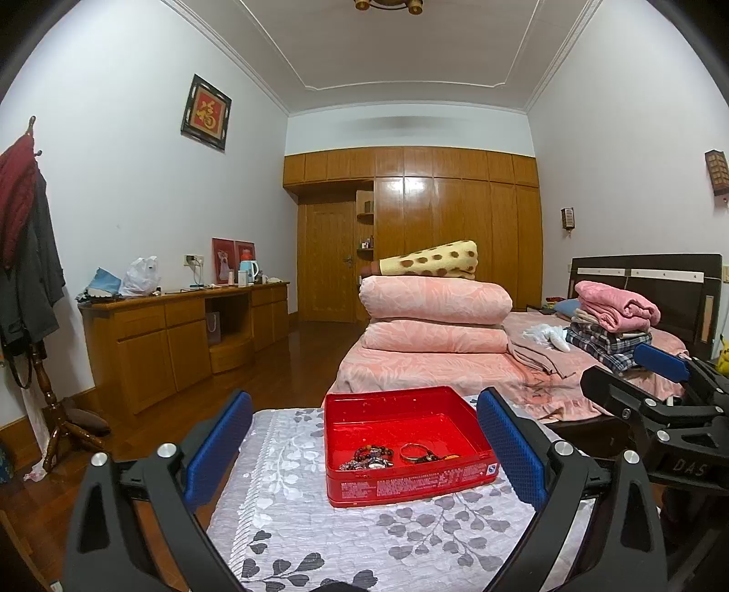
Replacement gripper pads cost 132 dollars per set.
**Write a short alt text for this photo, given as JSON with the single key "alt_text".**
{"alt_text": "A gripper in a bedroom facing a red container of jewelry-like items on a leaf-patterned cloth, with rolled bedding and wooden cabinets behind."}

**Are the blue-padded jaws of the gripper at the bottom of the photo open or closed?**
The gripper is open.

**Please give distance of the point at <253, 118> from the point at <263, 330>. Answer in feet.**
8.3

**distance from camera to the red tin at <405, 444>, in feet?**
1.4

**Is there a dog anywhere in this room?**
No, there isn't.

**How far away does the point at <371, 457> sit from the point where this was shot, in feet?**
1.2

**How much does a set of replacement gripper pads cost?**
A set costs 132 dollars.

